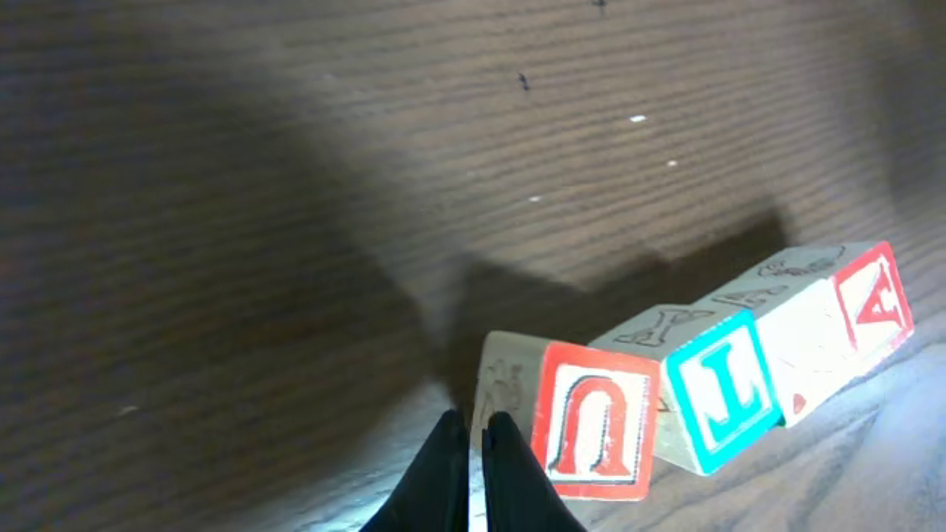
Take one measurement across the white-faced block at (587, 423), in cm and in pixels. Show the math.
Physical span ≈ 4.0 cm
Edge pixels: (477, 405), (653, 434)
Span in the image = √((653 - 477)² + (434 - 405)²) = 178 px
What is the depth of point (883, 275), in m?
0.13
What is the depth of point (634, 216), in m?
0.14
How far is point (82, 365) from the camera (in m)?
0.09
